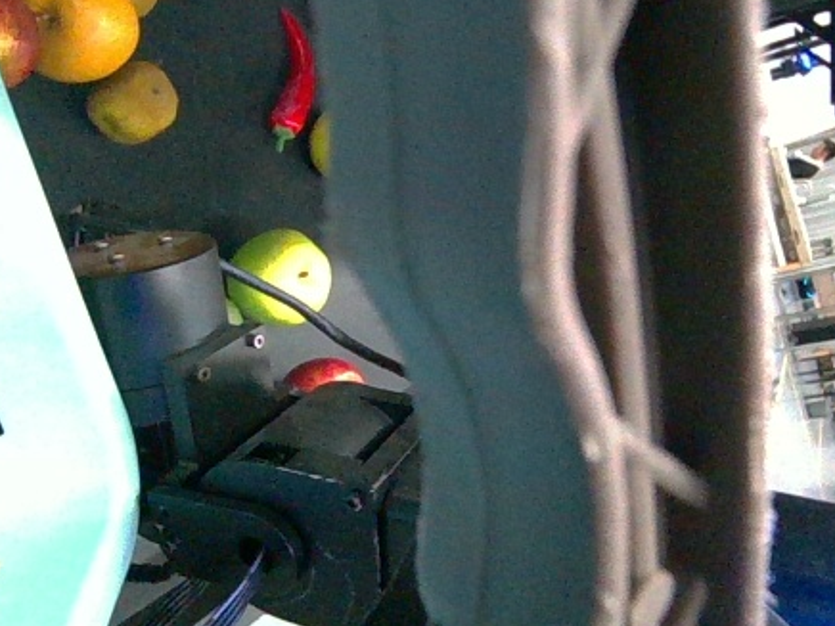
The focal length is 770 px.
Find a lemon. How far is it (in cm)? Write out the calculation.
Position in the image: (131, 106)
Endpoints: (100, 129), (169, 80)
Apparent span = √((169 - 100)² + (129 - 80)²) = 85 px
Actual span ≈ 5.9 cm
Depth = focal length × actual span / apparent span = 770 × 5.9 / 85 = 53.4 cm
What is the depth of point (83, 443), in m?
0.204
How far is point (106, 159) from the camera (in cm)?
53.5
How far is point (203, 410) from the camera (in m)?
0.223
